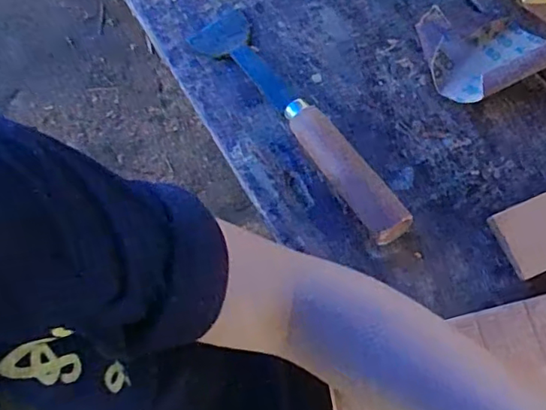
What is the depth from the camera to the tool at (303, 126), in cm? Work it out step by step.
Opposite edges: (209, 22), (407, 231)
Actual size across the line of sight ≈ 23.9 cm
Size in the image = √((407 − 209)² + (231 − 22)²) = 288 px
Focal length ≈ 550 px
Depth = focal length × actual size ÷ size in the image = 550 × 23.9 ÷ 288 = 45.6 cm
